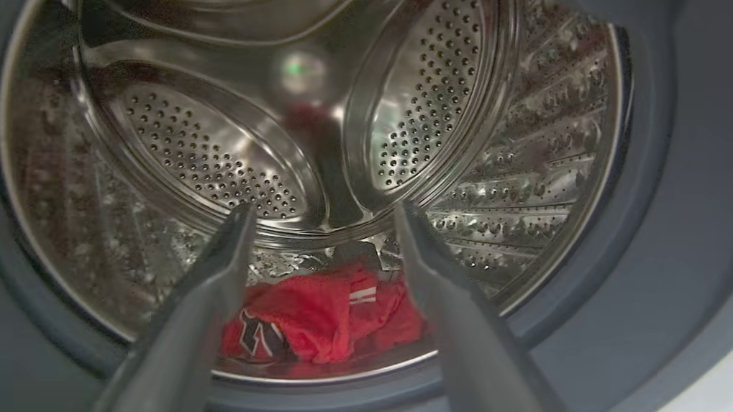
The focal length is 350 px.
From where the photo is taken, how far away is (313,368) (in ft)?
0.91

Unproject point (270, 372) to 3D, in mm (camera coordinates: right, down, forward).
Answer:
(-73, 125, 265)

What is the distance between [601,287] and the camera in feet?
0.74

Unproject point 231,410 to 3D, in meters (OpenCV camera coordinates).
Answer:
(-0.089, 0.134, 0.229)

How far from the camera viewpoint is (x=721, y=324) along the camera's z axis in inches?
6.46

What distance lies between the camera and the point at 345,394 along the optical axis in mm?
262

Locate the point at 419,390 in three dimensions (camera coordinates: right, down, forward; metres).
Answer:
(0.038, 0.133, 0.265)

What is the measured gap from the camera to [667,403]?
179 millimetres

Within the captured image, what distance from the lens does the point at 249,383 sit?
25.1cm

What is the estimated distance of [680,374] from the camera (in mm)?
176

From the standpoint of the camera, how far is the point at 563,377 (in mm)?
223

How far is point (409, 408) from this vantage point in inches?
10.12
